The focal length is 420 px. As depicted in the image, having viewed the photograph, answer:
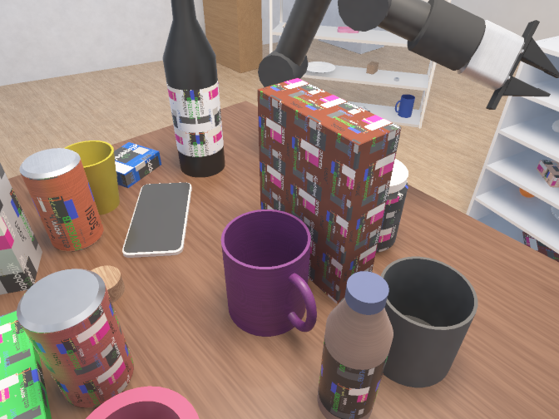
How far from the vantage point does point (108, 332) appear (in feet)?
1.172

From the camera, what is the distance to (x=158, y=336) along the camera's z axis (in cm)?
45.3

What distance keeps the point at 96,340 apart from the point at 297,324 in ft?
0.618

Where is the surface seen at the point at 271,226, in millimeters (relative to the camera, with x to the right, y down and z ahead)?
(-9, 19, 471)

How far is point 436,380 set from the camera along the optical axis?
1.326ft

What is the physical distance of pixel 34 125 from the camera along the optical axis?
2.368m

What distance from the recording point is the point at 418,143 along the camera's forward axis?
2.244m

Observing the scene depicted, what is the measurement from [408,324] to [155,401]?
222mm

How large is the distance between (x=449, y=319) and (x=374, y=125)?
0.215m

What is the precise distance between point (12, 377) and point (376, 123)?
41.3 centimetres

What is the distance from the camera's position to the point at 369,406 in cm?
36.4

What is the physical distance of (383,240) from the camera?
538 millimetres

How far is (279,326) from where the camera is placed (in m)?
0.445

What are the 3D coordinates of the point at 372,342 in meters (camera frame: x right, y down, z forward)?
(0.068, 0.098, 0.305)

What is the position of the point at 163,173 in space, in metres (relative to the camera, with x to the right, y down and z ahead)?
(-0.194, -0.061, 0.705)

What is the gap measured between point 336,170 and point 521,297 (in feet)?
0.965

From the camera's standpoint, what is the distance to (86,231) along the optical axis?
1.786 feet
